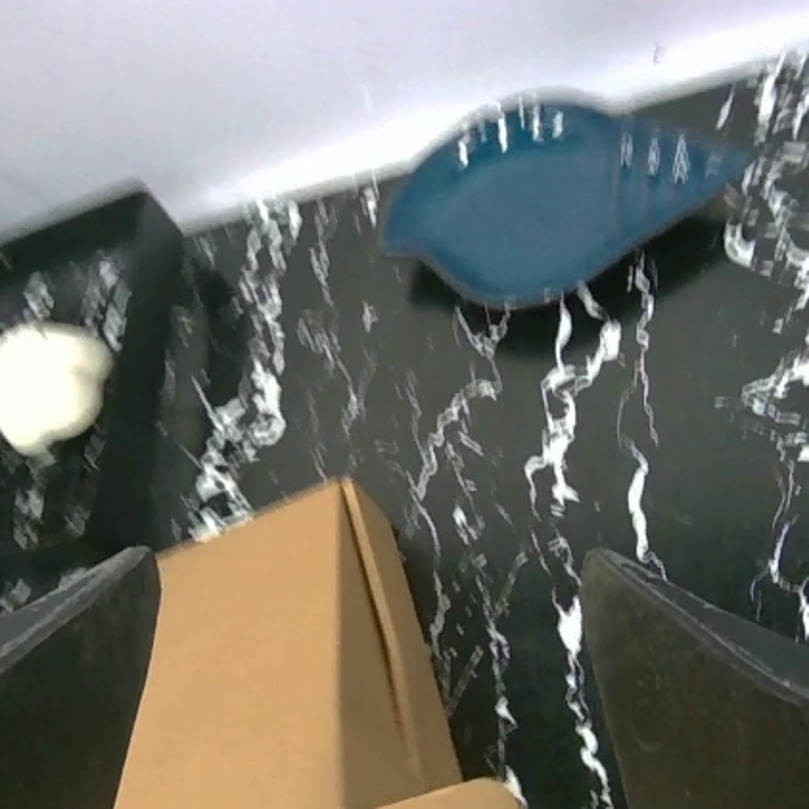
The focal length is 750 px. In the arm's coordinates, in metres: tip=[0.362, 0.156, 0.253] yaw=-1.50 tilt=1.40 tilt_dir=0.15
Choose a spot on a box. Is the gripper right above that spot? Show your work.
Box: at (294, 786)
Where the gripper would land: (583, 747)
Error right in the picture ~ -0.071 m
Error up in the picture ~ -0.027 m
Picture right, in the arm's axes = (cos(yaw), sin(yaw)) = (cos(-1.50), sin(-1.50)) = (0.071, -0.997)
Picture up, in the arm's axes = (-sin(yaw), cos(yaw)) = (0.997, 0.071)
Move = error right * picture right + error up * picture up = -0.071 * (0.071, -0.997) + (-0.027) * (0.997, 0.071) = (-0.032, 0.069) m
Goal = tip + move = (0.362, 0.156) + (-0.032, 0.069) = (0.330, 0.225) m
Distance to move = sqrt((-0.032)**2 + 0.069**2) = 0.076 m
Lined up (within 0.02 m)? 0.076 >= 0.02, so no
